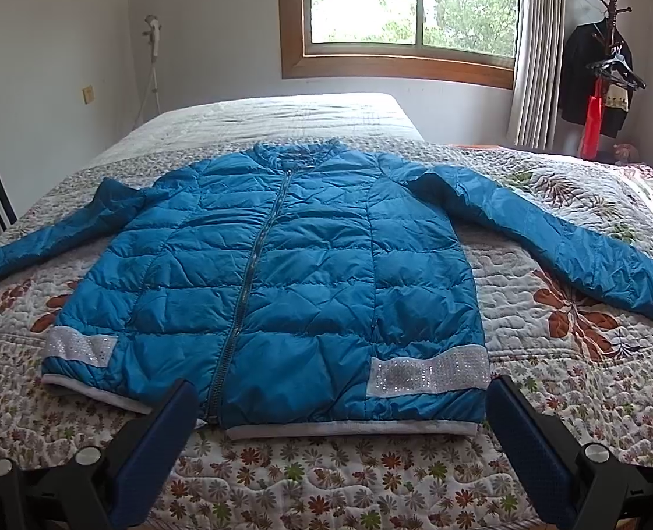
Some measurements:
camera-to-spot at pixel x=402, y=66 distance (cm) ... 191
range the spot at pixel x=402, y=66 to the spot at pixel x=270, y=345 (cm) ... 214
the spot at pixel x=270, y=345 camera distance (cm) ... 28
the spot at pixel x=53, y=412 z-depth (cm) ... 24
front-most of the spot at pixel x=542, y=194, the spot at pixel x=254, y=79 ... spot at pixel x=542, y=194
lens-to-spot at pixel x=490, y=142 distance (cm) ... 213
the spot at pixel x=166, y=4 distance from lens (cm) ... 162
